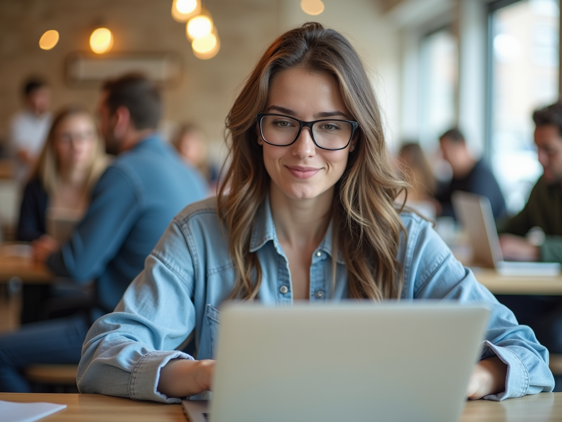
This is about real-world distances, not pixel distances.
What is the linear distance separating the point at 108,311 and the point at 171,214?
0.41 metres

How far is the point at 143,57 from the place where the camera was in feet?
25.7

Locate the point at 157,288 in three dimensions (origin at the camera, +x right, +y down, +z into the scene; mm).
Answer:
(-248, 154, 1193)

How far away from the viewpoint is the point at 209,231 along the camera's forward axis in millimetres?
1316

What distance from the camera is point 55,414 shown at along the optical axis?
2.91ft

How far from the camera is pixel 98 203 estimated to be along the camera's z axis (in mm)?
2066

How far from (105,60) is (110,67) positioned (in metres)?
0.13

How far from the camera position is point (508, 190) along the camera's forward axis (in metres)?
5.58

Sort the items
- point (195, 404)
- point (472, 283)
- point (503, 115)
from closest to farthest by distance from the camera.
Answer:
point (195, 404), point (472, 283), point (503, 115)

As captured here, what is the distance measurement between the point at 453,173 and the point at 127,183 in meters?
3.41

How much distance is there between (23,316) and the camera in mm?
2637

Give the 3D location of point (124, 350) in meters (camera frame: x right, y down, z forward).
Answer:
(-0.27, 0.24, 1.02)

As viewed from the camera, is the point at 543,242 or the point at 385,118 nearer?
the point at 385,118

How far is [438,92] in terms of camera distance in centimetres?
730

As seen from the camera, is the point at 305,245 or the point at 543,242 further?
the point at 543,242

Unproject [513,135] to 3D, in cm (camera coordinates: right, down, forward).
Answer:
(216, -70, 552)

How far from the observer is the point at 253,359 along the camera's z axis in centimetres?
71

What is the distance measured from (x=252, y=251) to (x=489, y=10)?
17.1ft

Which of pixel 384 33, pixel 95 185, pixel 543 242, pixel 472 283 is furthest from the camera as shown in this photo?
pixel 384 33

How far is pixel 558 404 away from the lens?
3.27 feet

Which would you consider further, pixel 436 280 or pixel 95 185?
pixel 95 185

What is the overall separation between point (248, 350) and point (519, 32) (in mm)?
5285

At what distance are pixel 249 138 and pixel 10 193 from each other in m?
5.46
